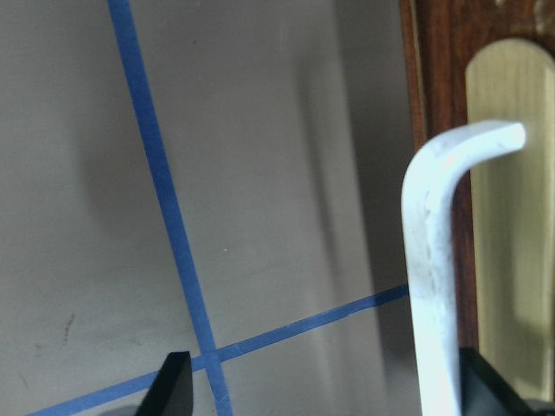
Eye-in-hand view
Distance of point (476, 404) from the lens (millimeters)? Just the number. 124
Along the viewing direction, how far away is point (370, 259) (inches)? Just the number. 11.6
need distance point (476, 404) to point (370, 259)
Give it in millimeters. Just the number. 172
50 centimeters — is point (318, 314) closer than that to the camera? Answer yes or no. Yes.
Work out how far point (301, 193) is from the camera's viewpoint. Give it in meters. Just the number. 0.266
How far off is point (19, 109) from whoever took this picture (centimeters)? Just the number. 20.6
